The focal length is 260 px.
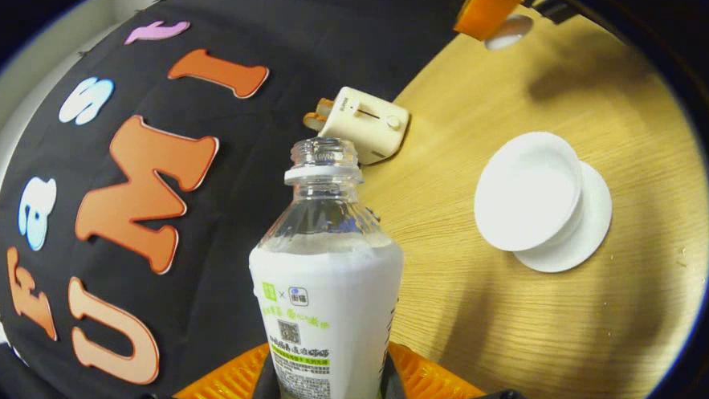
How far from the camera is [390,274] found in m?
0.088

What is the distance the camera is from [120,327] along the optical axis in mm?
368

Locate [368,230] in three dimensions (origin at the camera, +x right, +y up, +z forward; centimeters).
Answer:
(0.5, -1.3, 9.3)

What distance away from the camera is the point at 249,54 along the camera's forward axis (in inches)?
23.99

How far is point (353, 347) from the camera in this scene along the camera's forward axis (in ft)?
0.266

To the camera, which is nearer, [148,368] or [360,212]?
[360,212]

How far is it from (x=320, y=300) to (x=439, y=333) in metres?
0.176

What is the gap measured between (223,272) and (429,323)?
53.1 cm

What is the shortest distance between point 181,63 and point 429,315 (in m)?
0.905

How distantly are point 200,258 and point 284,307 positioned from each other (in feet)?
1.944

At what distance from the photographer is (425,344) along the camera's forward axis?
201 millimetres

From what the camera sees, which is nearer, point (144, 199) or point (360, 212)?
point (360, 212)

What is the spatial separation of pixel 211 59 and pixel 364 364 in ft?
2.808

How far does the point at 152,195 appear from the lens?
0.506 m

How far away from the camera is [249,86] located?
608 mm

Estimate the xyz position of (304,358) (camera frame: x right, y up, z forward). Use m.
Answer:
(-0.018, -0.068, 0.079)

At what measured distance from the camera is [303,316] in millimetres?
78

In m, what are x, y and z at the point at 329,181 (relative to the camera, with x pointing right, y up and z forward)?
(-0.009, 0.008, 0.098)

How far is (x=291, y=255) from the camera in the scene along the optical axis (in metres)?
0.079

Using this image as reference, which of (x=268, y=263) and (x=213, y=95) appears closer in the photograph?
(x=268, y=263)

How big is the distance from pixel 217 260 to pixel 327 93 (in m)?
0.591
